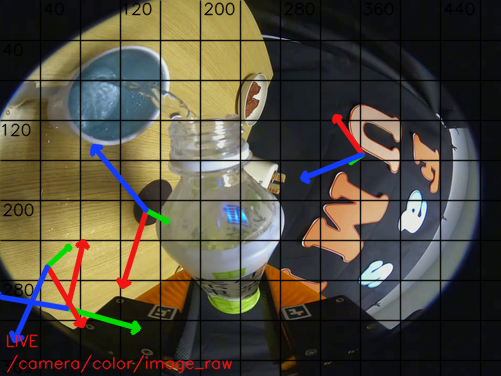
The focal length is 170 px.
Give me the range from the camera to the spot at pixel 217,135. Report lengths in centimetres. 6.1
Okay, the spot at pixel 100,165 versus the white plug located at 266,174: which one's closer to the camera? spot at pixel 100,165
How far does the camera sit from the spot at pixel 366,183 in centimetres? 58.1
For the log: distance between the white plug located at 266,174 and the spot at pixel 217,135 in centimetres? 39.5
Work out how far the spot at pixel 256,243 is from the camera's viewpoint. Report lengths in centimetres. 6.9
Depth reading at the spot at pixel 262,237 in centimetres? 7.1
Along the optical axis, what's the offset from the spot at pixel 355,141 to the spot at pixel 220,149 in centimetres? -52.9
